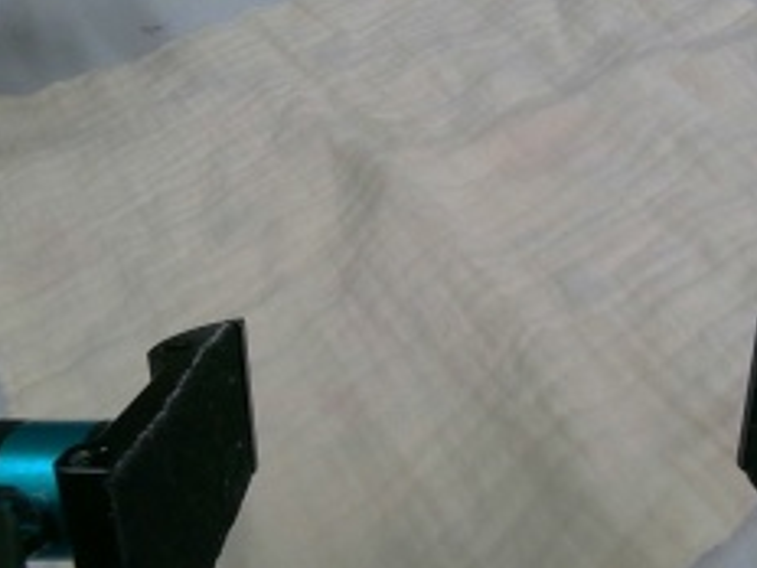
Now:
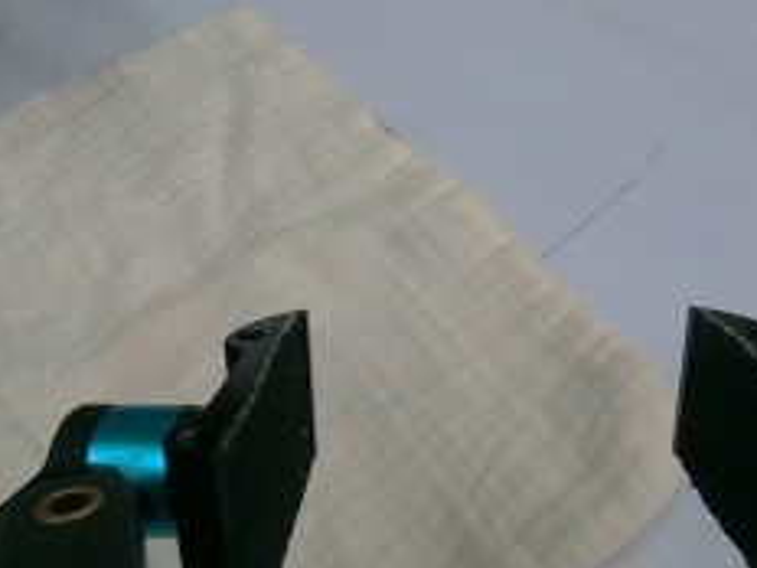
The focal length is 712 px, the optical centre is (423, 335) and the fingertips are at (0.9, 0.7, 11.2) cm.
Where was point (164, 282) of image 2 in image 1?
[526, 95]
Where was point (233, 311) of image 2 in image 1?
[607, 115]
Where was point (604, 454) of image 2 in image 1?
out of view
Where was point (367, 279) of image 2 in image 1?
[739, 93]
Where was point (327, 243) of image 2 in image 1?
[698, 61]
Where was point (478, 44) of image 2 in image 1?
out of view
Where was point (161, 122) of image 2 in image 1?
out of view
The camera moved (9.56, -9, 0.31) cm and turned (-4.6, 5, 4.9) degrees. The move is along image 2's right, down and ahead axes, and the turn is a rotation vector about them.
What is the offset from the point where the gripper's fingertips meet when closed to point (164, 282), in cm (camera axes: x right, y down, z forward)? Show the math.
Same point in image 1: (526, 95)
Lens distortion: small
Corrected for the turn = (526, 95) rotated by (4.6, -5, -4.9) degrees = (442, 26)
Shift in x = 442 - 164 = 278 px
Pixels from centre = 442 - 423 = 19 px
Depth = (focal length · move right - pixels from centre · move ahead) / shift = (712 · 9.56 - 19 · 0.31) / 278 = (6806.72 - 5.89) / 278 = 6800.83 / 278 = 24.5 cm
Right of the camera = (x - centre x) · depth / focal length = (164 - 423) · 24.5 / 712 = -8.9 cm
Down from the camera = (y - centre y) · depth / focal length = (282 - 335) · 24.5 / 712 = -1.8 cm
From the fingertips = (right, down, depth) - fingertips = (-8.9, -1.8, 24.5) - (0.9, 0.7, 11.2) = (-9.8, -2.5, 13.3) cm
Would the fingertips close on that exact spot? no
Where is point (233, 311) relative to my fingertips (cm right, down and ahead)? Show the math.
Same point in image 1: (607, 115)
Lens distortion: small
Corrected for the turn = (607, 115) rotated by (4.6, -5, -4.9) degrees = (524, 43)
Shift in x = 524 - 233 = 291 px
Pixels from centre = 524 - 423 = 101 px
Depth = (focal length · move right - pixels from centre · move ahead) / shift = (712 · 9.56 - 101 · 0.31) / 291 = (6806.72 - 31.31) / 291 = 6775.41 / 291 = 23.3 cm
Right of the camera = (x - centre x) · depth / focal length = (233 - 423) · 23.3 / 712 = -6.2 cm
Down from the camera = (y - centre y) · depth / focal length = (311 - 335) · 23.3 / 712 = -0.8 cm
From the fingertips = (right, down, depth) - fingertips = (-6.2, -0.8, 23.3) - (0.9, 0.7, 11.2) = (-7.1, -1.5, 12.1) cm
Would the fingertips close on that exact spot? no
